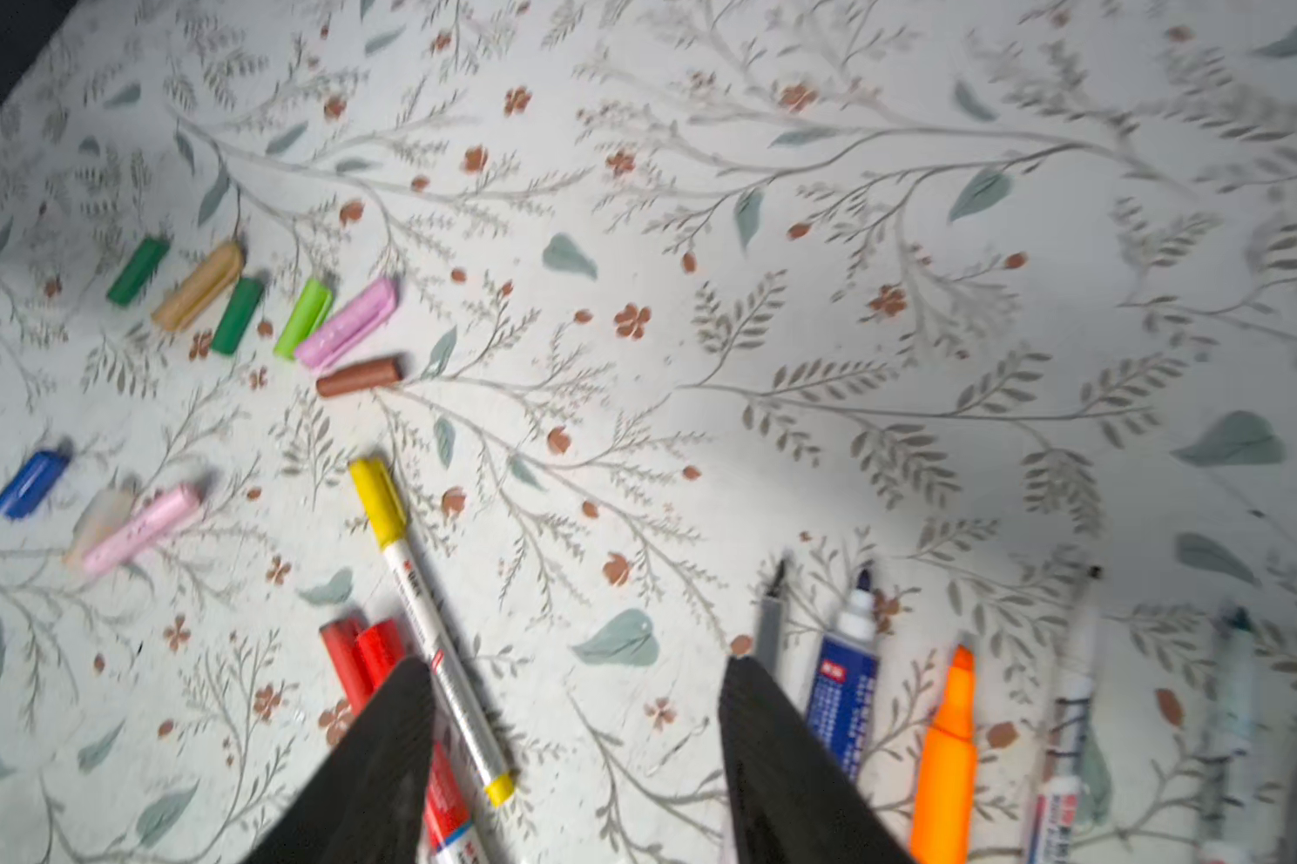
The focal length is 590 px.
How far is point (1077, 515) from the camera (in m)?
0.21
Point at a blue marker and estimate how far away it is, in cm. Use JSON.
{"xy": [847, 667], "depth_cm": 19.4}
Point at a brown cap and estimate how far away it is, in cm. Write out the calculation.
Position in the image: (376, 374)
Opposite edges: (316, 386), (400, 368)
Apparent size = √((400 − 316)² + (386 − 368)²) = 86 px
Real size ≈ 4.3 cm
Distance = focal length × real size ÷ apparent size = 590 × 4.3 ÷ 86 = 29.5 cm
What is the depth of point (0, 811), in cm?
26.1
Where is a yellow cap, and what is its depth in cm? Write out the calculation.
Position in the image: (370, 479)
Opposite edges: (363, 459), (397, 541)
Apparent size = √((397 − 363)² + (541 − 459)²) = 89 px
Real size ≈ 3.8 cm
Distance = focal length × real size ÷ apparent size = 590 × 3.8 ÷ 89 = 25.2 cm
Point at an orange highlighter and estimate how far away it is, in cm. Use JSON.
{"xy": [939, 838], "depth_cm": 17.8}
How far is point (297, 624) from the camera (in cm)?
25.8
